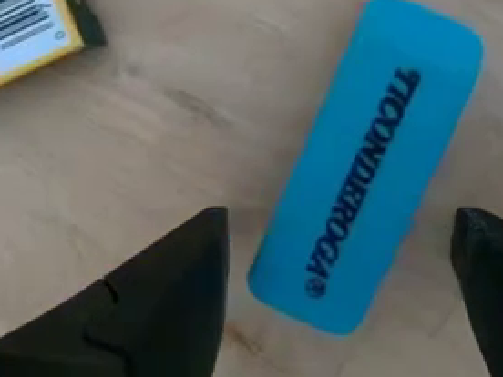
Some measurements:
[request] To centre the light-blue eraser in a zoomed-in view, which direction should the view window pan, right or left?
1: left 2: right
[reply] 2
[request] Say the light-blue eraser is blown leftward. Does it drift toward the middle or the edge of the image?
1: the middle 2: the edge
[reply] 1
